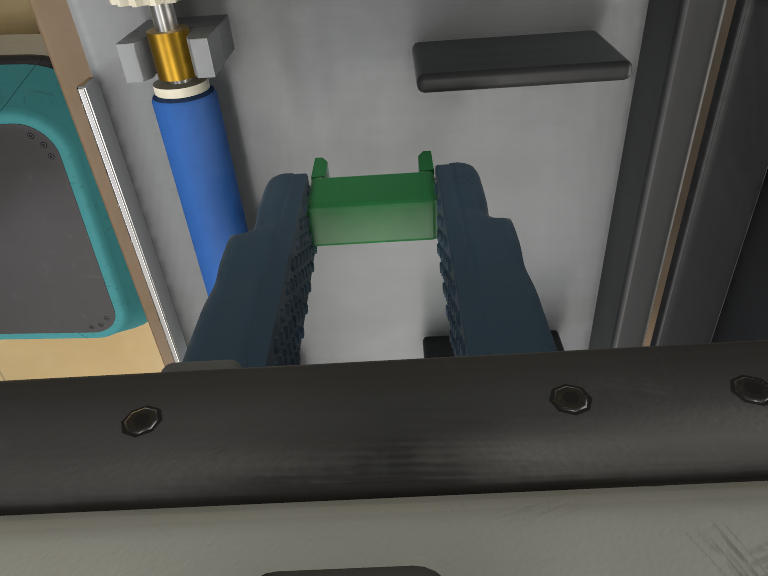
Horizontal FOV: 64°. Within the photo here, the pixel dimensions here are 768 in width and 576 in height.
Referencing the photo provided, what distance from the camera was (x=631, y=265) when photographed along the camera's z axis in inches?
8.00

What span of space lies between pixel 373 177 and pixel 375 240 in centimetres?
1.7

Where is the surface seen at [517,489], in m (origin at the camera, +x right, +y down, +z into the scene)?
(0.014, 0.021, 0.064)

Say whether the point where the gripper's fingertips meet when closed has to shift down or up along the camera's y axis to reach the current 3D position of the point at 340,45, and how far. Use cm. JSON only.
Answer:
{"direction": "up", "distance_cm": 5.0}

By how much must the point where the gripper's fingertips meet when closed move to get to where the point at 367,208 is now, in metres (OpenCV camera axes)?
(-0.001, 0.003, -0.014)

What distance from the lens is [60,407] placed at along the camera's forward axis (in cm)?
7.6

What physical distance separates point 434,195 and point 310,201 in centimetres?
3.0

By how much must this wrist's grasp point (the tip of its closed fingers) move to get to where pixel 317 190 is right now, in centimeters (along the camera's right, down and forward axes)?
(-1.4, -0.2, -0.8)

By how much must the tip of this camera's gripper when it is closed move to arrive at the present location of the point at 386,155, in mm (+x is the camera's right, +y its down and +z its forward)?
(3, -22, 43)

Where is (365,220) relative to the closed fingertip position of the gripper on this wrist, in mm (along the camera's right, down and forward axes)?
(-2, 6, -13)

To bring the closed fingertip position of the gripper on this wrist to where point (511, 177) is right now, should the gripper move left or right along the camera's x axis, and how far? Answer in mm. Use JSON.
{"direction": "right", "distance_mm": 46}

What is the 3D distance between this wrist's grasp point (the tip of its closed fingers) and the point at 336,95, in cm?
5.1

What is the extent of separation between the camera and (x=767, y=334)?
0.19 meters

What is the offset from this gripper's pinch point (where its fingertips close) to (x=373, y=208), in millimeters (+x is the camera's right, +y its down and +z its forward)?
(0, 3, -14)

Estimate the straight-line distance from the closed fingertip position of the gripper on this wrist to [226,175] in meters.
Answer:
0.05

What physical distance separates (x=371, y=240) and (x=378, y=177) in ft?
0.06

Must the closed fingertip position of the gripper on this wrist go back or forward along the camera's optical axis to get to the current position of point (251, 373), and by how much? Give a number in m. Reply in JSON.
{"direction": "back", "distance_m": 0.084}

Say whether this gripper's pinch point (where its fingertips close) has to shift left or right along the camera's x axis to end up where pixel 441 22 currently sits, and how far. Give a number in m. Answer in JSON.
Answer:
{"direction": "right", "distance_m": 0.019}

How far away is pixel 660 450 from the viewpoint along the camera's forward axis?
65 mm

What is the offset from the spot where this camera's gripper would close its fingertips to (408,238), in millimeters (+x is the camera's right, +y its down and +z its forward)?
(9, 10, -9)
